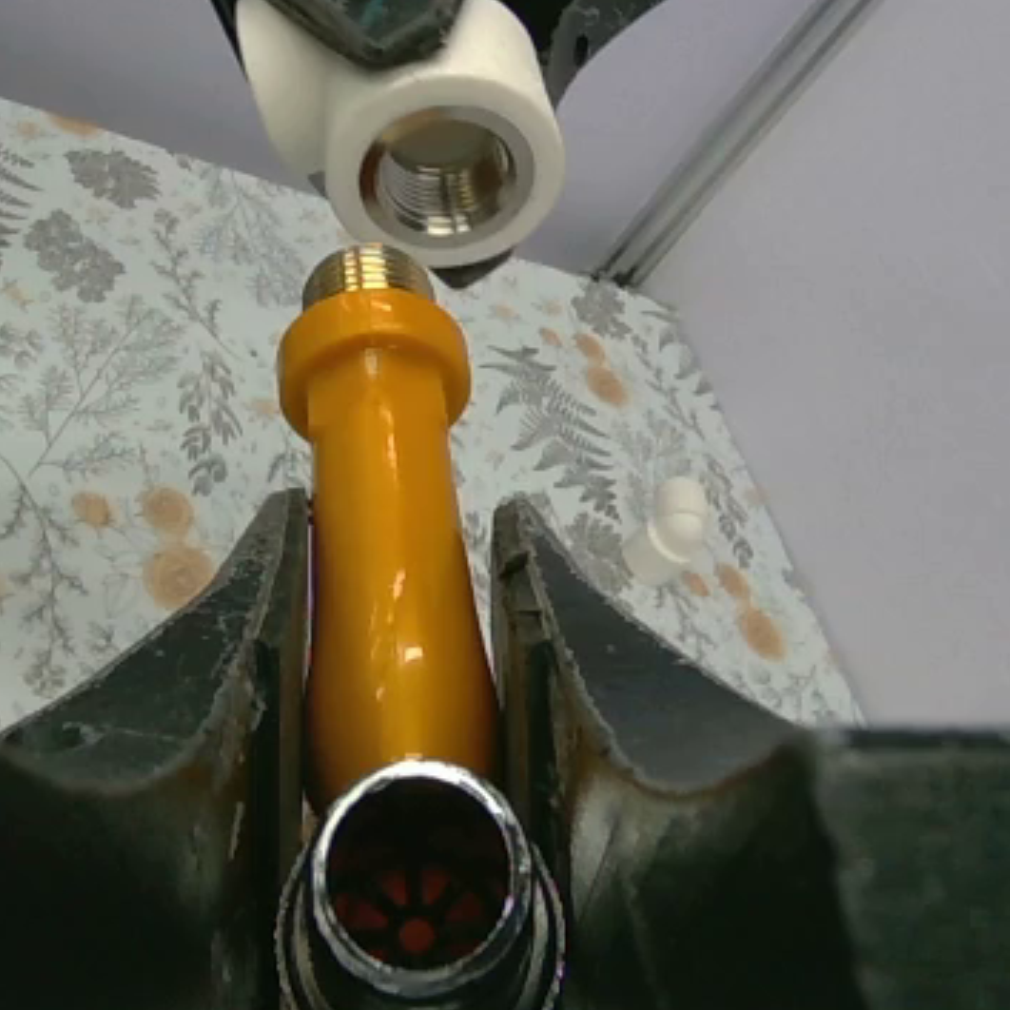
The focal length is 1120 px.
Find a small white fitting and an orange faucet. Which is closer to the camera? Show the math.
Small white fitting: at (660, 549), depth ≈ 70.6 cm
Orange faucet: at (375, 369), depth ≈ 14.7 cm
Compare the depths: 14.7 < 70.6
Closer: orange faucet
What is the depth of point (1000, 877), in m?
0.032
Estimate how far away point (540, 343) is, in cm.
84.4
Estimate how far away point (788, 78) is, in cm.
88.6
